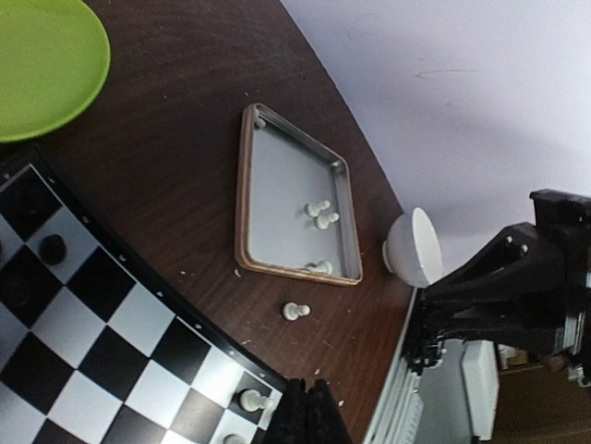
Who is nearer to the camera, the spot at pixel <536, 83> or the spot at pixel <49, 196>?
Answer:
spot at pixel <49, 196>
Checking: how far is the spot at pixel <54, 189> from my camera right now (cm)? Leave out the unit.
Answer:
13.7
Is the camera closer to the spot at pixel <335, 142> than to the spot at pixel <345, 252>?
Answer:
No
